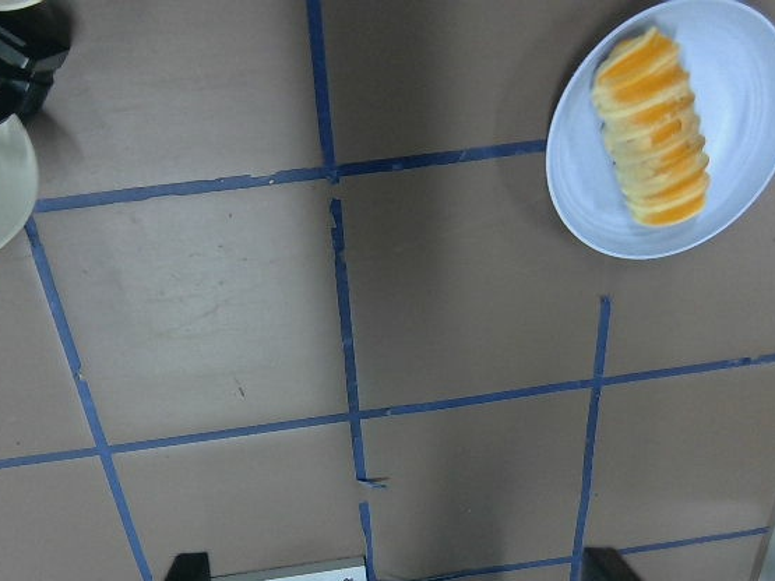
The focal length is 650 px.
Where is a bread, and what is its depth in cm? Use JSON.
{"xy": [641, 94], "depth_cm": 46.5}
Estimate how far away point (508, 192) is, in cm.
53.4
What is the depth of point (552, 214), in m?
0.548
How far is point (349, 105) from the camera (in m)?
0.487
